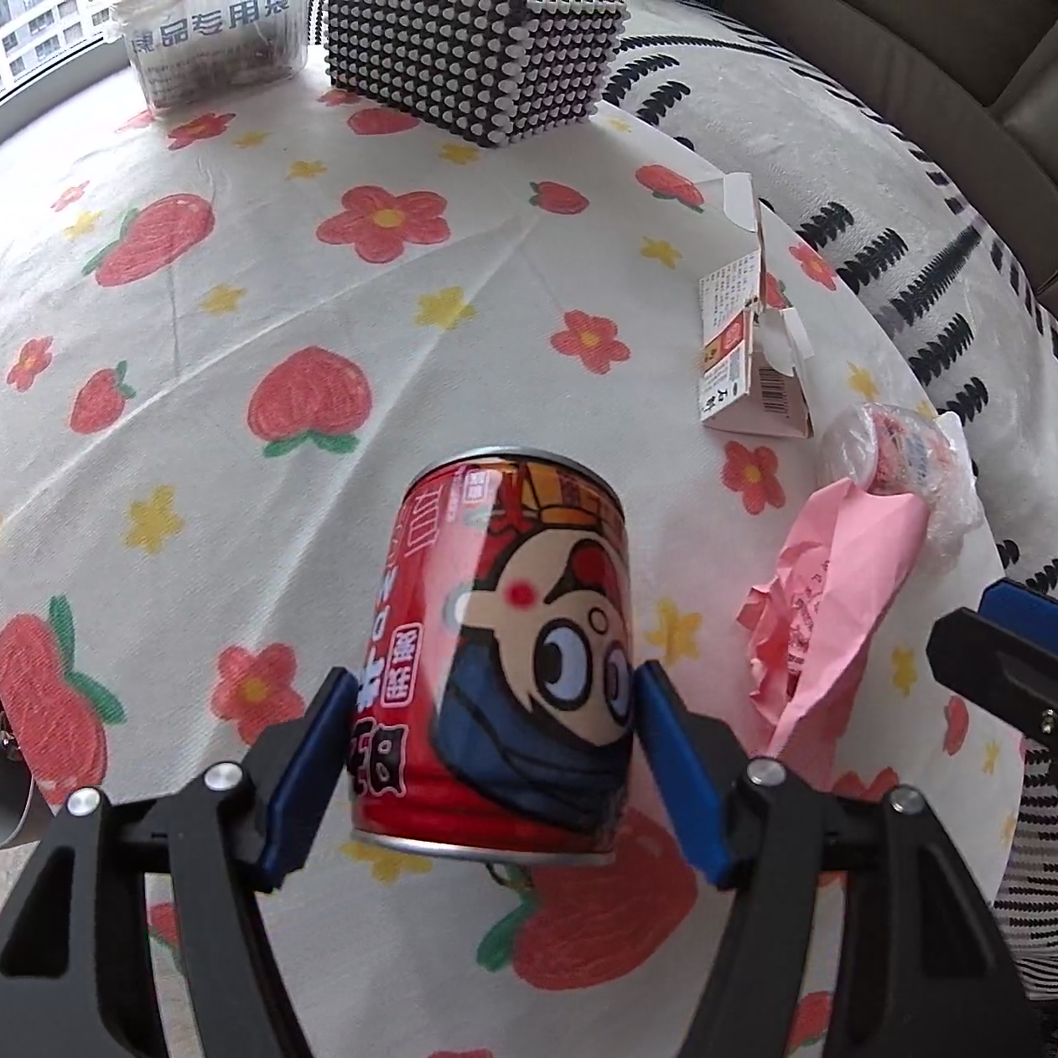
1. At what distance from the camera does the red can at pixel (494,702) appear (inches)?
Close to 3.5 inches.
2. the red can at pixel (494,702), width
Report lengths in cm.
5.5 centimeters or so.
